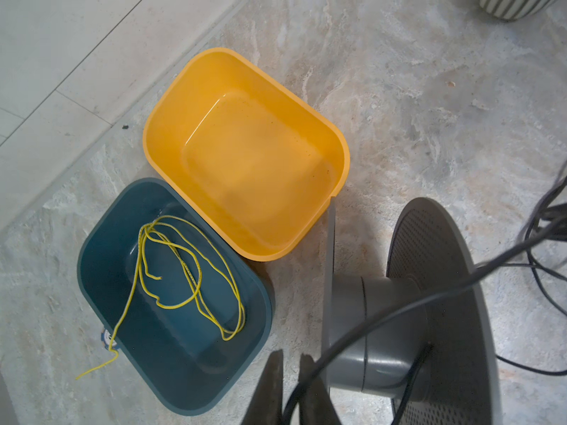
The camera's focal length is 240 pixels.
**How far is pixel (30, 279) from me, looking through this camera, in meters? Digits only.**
0.397

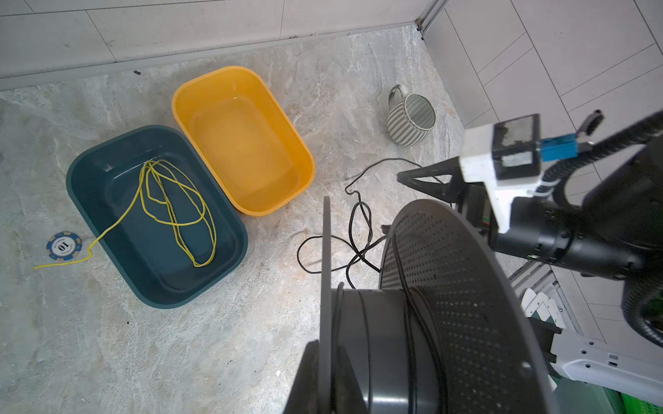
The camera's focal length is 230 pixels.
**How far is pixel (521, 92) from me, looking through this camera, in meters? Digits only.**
0.578

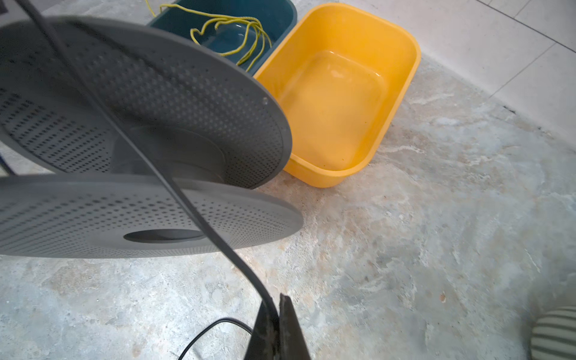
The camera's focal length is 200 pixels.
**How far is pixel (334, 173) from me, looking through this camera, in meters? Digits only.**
0.206

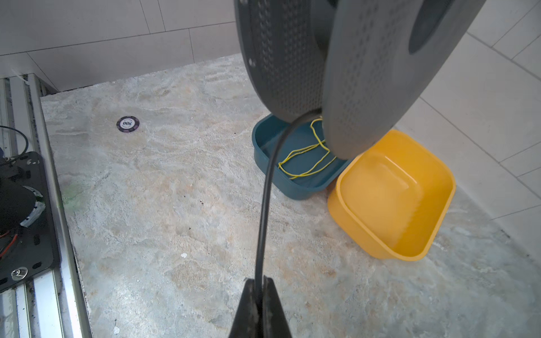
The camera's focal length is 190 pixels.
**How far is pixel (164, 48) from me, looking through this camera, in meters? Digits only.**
0.500

